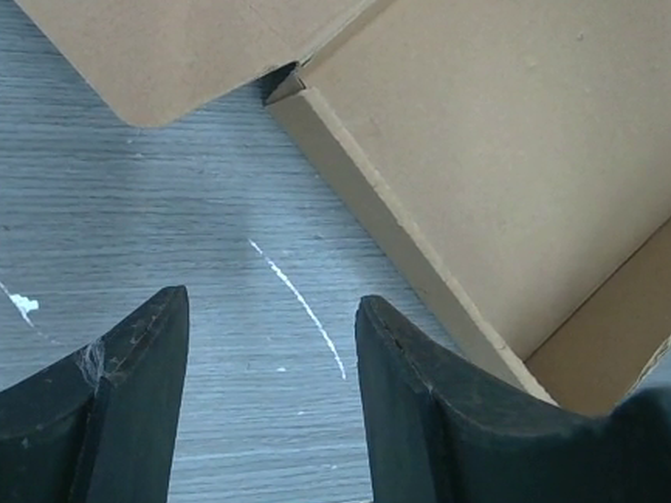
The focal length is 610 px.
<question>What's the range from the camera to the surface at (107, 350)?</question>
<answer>roughly 3.9 inches</answer>
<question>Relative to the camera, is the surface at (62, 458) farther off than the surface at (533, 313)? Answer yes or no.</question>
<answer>no</answer>
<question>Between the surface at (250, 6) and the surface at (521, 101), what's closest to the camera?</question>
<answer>the surface at (250, 6)</answer>
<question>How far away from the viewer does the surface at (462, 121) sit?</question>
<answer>roughly 11.1 inches</answer>
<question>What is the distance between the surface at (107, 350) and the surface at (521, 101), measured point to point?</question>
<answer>roughly 9.6 inches</answer>
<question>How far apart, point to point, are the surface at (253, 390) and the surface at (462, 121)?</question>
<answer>roughly 6.1 inches</answer>
